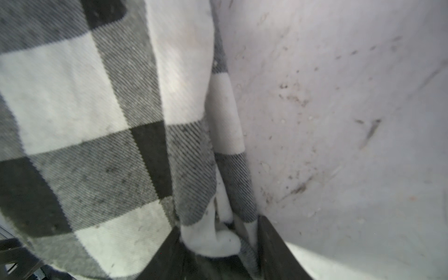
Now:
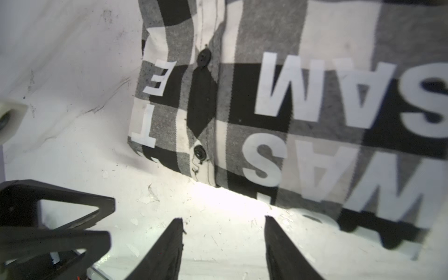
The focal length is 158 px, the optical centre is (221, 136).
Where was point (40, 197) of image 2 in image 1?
moved
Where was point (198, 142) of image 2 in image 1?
moved
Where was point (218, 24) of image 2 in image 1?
out of view
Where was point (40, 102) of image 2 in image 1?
out of view
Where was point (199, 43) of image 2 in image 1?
out of view
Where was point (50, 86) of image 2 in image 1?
out of view
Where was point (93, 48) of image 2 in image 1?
out of view
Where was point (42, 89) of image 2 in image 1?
out of view
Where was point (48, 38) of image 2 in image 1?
out of view
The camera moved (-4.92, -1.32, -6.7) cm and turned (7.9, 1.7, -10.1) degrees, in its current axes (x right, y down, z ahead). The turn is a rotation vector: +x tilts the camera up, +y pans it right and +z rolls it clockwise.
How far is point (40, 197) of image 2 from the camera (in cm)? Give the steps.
Same point in image 1: it moved, so can't triangulate
Depth ~ 14.4 cm
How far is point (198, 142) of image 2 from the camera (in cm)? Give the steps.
Same point in image 1: it moved, so can't triangulate
Depth ~ 13.1 cm
